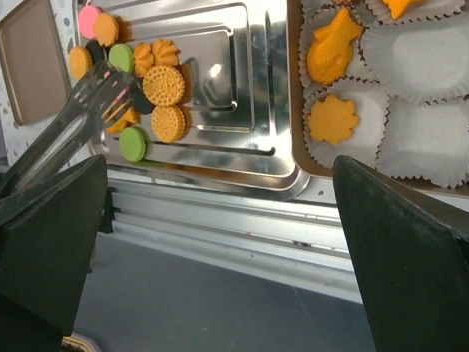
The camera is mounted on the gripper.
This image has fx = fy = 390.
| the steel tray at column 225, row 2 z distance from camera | 402 mm |
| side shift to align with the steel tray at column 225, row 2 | 3 mm to the right |
